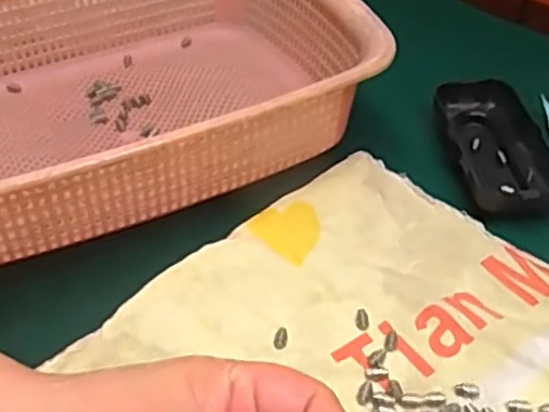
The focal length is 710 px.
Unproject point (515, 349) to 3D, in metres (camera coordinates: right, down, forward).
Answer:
(0.112, 0.066, 0.336)

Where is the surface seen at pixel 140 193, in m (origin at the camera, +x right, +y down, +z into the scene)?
(-0.070, -0.007, 0.368)

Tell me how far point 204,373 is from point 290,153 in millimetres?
181

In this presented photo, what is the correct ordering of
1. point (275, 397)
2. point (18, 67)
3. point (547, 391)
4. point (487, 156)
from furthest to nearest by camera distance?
1. point (18, 67)
2. point (487, 156)
3. point (547, 391)
4. point (275, 397)

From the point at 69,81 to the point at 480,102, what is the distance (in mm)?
286

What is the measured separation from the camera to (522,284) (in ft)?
1.211

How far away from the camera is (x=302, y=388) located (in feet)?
0.808

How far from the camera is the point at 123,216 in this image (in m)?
0.377

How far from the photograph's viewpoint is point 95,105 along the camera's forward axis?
0.487m

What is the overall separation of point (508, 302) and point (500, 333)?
26mm

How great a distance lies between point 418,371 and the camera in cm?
33.2

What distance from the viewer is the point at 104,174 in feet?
1.132

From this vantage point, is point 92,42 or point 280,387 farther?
point 92,42

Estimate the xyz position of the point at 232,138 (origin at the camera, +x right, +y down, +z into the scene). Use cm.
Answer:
(-2.2, -3.5, 36.7)

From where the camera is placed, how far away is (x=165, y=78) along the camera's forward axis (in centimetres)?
50.8

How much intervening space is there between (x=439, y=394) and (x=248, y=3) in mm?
323

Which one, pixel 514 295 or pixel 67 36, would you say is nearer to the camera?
pixel 514 295

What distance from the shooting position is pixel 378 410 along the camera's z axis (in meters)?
0.317

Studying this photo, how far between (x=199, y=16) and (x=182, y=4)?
1.7cm

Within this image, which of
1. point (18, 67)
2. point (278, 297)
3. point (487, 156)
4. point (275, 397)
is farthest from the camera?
point (18, 67)

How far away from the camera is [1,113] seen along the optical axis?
481mm

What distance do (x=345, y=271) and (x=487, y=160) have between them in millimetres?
134

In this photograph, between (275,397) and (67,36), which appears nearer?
(275,397)
